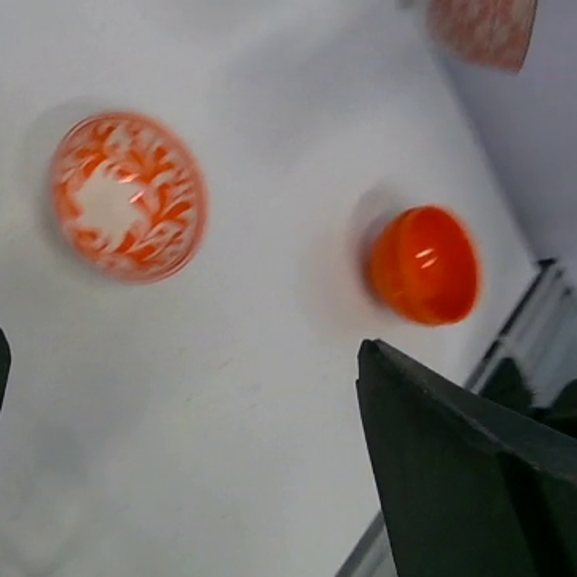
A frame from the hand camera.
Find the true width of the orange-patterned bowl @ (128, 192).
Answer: Looks like 10.4 cm.
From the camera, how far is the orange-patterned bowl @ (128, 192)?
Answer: I'd say 45.1 cm.
